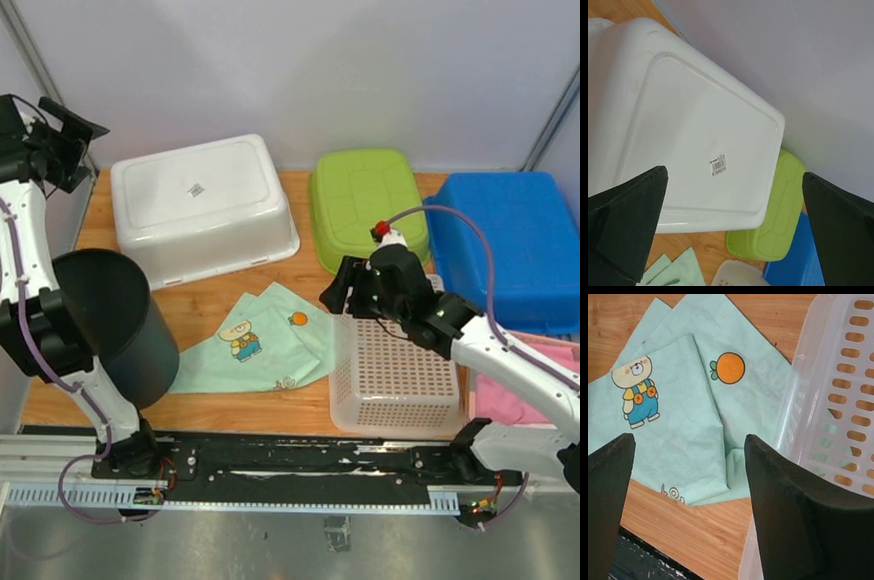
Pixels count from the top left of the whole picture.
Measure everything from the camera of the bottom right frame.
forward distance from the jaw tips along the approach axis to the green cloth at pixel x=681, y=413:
13.5 centimeters
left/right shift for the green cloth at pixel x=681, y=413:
1.7 centimeters to the left
